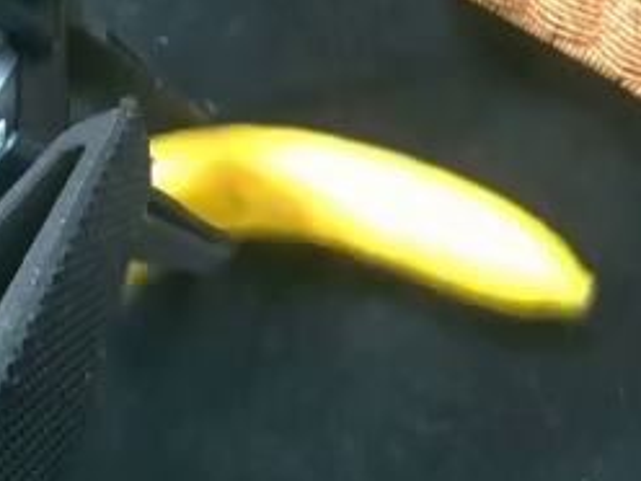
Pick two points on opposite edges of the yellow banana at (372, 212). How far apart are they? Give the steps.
Actual size ≈ 3.8 cm
Edges: (360, 258), (390, 151)
Size in pixels = √((390 - 360)² + (258 - 151)²) = 111 px
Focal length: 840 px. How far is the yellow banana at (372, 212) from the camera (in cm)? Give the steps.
Distance from the camera = focal length · actual size / size in pixels = 840 · 3.8 / 111 = 28.8 cm
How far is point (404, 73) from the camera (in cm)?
35.1
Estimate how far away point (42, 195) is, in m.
0.105
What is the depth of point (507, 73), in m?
0.349
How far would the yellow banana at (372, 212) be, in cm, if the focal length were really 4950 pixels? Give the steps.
Distance from the camera = focal length · actual size / size in pixels = 4950 · 3.8 / 111 = 169.5 cm
